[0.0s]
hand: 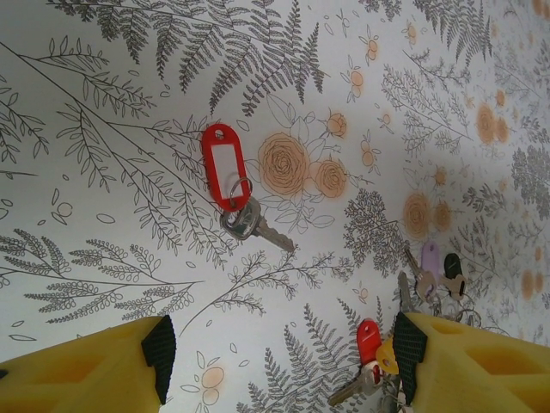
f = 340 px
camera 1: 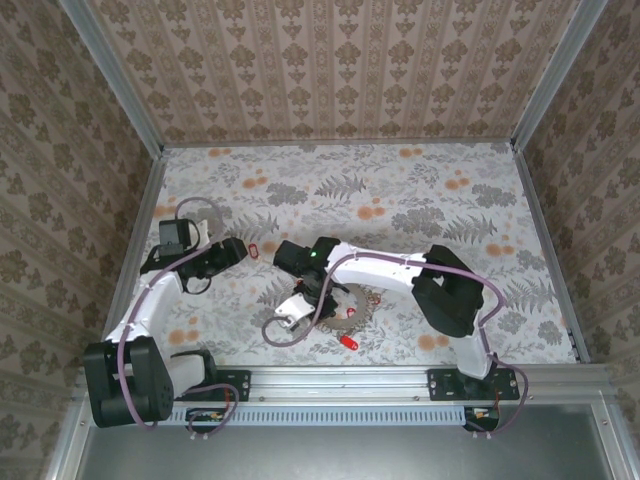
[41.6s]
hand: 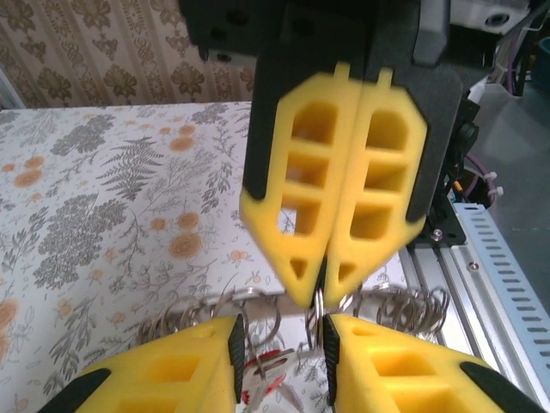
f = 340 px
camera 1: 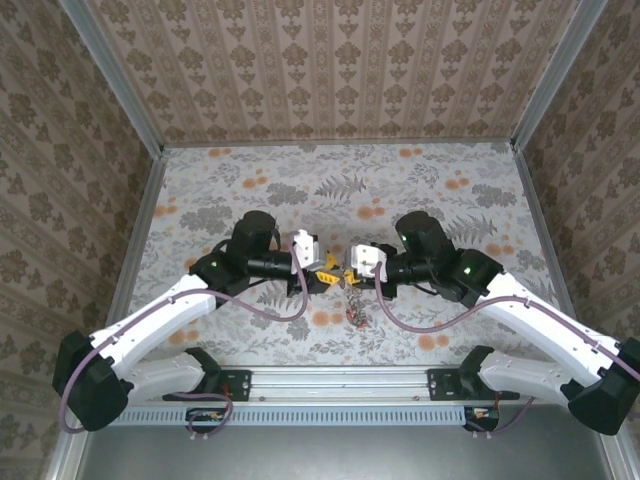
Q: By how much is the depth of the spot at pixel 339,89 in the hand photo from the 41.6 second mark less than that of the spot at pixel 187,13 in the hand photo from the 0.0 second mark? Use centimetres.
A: 9.7
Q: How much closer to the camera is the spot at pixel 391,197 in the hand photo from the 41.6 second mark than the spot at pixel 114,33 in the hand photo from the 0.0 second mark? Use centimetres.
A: 7.0
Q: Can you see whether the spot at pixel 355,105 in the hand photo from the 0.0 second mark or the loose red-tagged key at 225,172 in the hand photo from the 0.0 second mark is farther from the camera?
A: spot at pixel 355,105 in the hand photo from the 0.0 second mark
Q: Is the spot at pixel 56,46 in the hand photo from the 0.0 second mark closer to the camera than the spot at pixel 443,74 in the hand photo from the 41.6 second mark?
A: no
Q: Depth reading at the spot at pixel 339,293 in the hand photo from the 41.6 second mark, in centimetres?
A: 9.3
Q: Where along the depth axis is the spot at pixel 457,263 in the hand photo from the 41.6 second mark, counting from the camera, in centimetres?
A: 37.6
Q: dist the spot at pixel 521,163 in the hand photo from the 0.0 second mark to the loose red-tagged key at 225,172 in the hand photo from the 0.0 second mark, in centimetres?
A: 42.6
